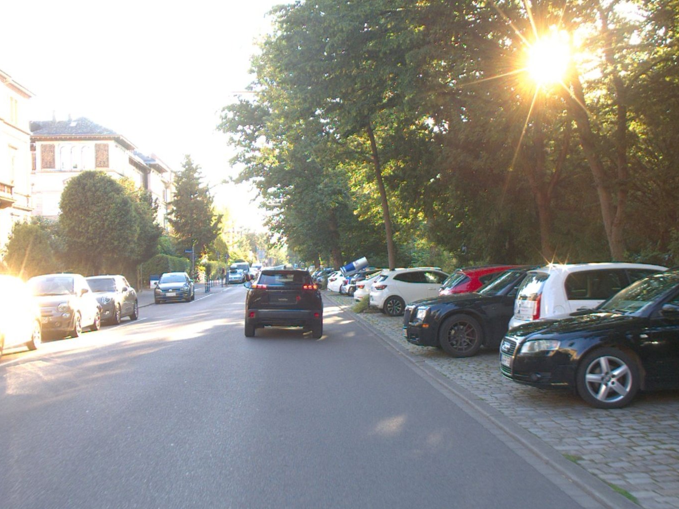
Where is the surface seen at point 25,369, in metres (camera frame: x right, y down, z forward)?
(-4.58, 1.60, 11.57)

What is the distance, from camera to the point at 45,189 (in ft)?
245

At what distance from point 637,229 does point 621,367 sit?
50.3 ft

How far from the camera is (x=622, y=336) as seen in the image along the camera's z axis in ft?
27.9

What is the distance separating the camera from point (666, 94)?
809 inches

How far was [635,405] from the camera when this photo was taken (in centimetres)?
857

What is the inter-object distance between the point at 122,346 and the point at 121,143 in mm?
67191

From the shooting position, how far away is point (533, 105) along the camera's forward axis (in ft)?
88.5

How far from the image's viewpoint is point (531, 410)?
853 cm

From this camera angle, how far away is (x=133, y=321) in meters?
23.5

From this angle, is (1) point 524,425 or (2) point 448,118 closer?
(1) point 524,425

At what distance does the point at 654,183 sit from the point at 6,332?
17856mm

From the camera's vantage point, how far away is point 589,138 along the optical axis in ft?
67.3

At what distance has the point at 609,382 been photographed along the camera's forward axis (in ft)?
28.6

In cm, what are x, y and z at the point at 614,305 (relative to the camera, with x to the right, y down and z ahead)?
(315, 56, 943)

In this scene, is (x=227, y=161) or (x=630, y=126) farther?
(x=227, y=161)

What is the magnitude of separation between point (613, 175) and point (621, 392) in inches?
621

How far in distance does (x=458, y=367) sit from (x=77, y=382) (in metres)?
5.58

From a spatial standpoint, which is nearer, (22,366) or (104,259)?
(22,366)

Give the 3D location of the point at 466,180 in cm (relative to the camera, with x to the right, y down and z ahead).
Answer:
(436, -242, 2797)

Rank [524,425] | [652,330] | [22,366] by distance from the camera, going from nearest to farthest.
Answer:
[524,425], [652,330], [22,366]

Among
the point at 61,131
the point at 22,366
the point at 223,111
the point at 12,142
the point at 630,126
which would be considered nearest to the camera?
the point at 22,366

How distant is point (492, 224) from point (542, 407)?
21725 millimetres
